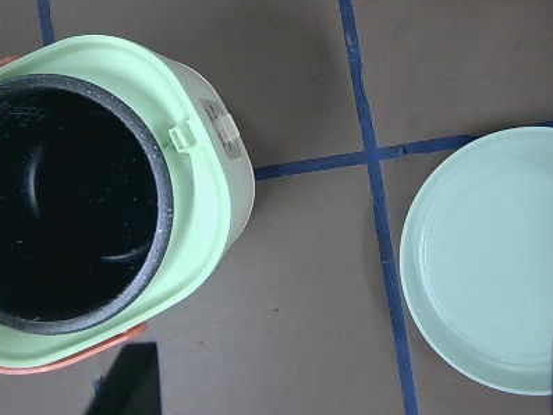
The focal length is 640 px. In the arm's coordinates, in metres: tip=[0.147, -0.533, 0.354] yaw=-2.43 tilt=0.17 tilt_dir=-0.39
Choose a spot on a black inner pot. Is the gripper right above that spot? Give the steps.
Black inner pot: pixel (45, 201)
Going straight down, the gripper lands at: (356, 217)
Gap right in the image ≈ -0.220 m
Gap up in the image ≈ 0.021 m
Image right, in the arm's axes = (cos(yaw), sin(yaw)) = (cos(-2.43), sin(-2.43)) = (-0.757, -0.653)
Image up, in the arm's axes = (-sin(yaw), cos(yaw)) = (0.653, -0.757)
Move = gap right × image right + gap up × image up = -0.220 × (-0.757, -0.653) + 0.021 × (0.653, -0.757) = (0.180, 0.128) m
Target = tip + move = (0.147, -0.533) + (0.180, 0.128) = (0.327, -0.405) m
Length of the move = √(0.180² + 0.128²) = 0.221 m
Lined up (within 0.02 m)? 0.221 ≥ 0.02, so no
